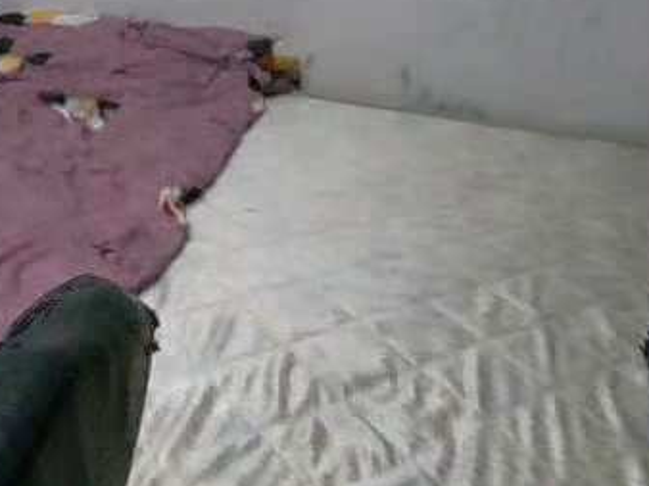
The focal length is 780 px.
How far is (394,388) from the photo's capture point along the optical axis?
2.412 feet

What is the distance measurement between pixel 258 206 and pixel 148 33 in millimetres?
558

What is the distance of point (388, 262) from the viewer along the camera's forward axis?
95.2 cm

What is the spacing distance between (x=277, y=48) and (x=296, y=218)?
0.529 metres

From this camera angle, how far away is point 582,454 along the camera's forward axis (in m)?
0.676

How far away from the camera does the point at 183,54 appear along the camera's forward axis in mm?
1424

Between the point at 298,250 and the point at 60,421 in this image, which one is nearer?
the point at 60,421

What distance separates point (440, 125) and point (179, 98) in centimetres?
45.0

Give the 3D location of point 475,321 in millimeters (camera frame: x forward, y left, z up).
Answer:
(849, -163, -86)

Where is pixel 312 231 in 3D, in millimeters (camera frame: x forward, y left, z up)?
(1008, 16, 14)

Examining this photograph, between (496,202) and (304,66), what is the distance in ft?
1.695

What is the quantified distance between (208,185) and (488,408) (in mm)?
542

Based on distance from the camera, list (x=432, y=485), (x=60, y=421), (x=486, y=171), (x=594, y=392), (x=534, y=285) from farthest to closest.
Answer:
(x=486, y=171) > (x=534, y=285) > (x=594, y=392) > (x=432, y=485) > (x=60, y=421)

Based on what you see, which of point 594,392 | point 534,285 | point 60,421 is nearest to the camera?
point 60,421

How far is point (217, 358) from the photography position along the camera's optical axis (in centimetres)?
75.7

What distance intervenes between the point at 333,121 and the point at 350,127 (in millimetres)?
39

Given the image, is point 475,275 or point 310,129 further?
point 310,129

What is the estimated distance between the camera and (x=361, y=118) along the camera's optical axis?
1.392 metres

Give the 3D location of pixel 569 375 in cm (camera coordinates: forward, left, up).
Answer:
(77.7, -24.4, -13.2)

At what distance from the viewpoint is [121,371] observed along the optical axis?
86 mm

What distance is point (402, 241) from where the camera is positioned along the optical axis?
39.39 inches

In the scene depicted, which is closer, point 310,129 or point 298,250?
point 298,250

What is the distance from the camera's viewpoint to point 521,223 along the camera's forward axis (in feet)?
3.529
